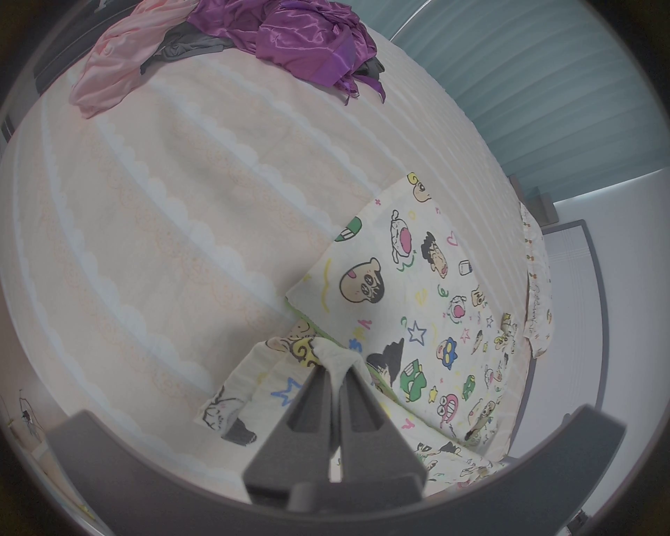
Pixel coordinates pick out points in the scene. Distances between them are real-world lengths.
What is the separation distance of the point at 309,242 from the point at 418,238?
0.132m

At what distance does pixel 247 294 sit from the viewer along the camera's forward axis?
0.392ft

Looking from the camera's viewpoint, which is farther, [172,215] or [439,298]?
[439,298]

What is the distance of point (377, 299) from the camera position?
0.159 m

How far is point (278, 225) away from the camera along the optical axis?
0.451 feet

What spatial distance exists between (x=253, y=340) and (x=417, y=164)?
1.023 ft

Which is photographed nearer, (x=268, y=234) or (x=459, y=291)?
(x=268, y=234)

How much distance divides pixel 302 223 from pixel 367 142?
0.153 meters

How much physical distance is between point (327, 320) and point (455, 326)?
19.7 cm

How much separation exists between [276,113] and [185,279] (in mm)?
184

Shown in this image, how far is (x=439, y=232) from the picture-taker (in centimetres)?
21.9

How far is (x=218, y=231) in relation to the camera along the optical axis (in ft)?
0.382

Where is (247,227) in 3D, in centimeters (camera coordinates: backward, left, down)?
(-12.6, 6.5, -3.1)

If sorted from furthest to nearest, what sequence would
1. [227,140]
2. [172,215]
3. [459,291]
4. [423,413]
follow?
1. [459,291]
2. [423,413]
3. [227,140]
4. [172,215]

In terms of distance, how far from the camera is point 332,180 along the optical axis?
0.166 meters

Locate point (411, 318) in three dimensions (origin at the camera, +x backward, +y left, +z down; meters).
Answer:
(-0.179, -0.083, 0.054)

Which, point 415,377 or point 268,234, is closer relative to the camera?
point 268,234

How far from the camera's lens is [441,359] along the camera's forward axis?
195 mm

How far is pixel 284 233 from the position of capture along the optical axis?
138 mm

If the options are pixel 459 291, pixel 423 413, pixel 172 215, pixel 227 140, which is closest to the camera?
pixel 172 215

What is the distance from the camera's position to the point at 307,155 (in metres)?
0.159

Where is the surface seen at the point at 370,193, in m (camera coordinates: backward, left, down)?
(-0.185, -0.040, -0.081)

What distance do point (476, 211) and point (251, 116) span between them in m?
0.444
